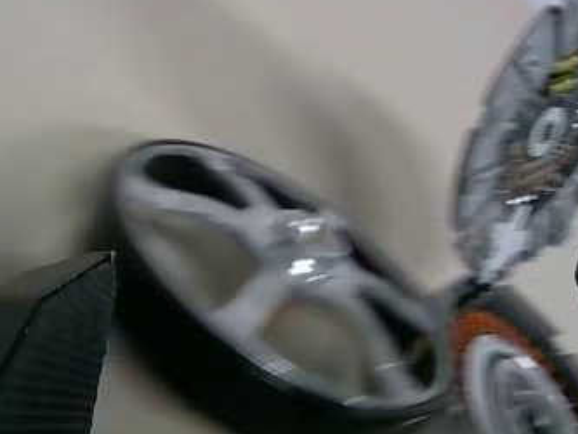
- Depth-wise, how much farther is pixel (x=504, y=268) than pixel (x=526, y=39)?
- 1.5 inches
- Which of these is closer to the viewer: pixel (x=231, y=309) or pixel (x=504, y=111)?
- pixel (x=231, y=309)
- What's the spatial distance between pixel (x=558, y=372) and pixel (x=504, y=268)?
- 1.6 inches
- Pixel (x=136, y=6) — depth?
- 8.0 inches
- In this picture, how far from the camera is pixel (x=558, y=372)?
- 8.5 inches
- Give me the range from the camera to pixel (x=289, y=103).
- 9.3 inches
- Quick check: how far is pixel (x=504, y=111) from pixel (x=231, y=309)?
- 3.8 inches
